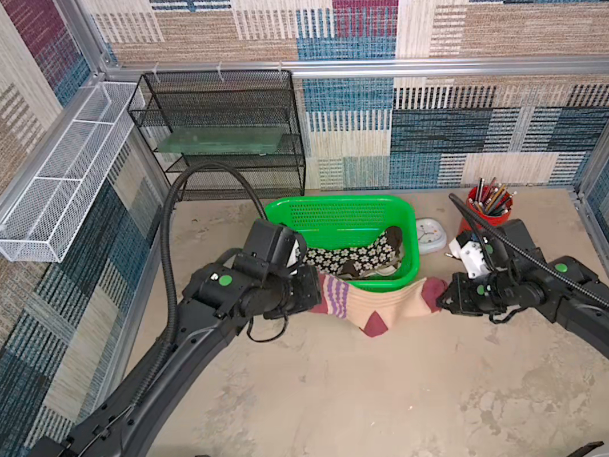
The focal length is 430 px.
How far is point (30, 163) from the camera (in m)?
0.740
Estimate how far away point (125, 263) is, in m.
1.048
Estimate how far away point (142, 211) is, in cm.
114.3
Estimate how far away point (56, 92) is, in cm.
82.6
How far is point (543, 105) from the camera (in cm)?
107.0
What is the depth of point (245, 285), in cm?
51.2
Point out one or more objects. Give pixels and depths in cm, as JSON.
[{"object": "green glass plate", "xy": [261, 139], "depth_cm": 108.6}, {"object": "black wire mesh shelf", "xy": [219, 131], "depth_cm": 108.5}]
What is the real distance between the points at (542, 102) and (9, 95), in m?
1.080
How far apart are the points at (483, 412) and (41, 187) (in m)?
0.899
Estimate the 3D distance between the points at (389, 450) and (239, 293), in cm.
49.3
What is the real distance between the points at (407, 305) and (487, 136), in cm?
56.1
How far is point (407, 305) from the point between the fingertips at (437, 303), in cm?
5.6
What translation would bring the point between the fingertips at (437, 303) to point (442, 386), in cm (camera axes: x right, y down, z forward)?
2.4, 17.9, 7.8
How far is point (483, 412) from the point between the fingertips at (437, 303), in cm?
24.9
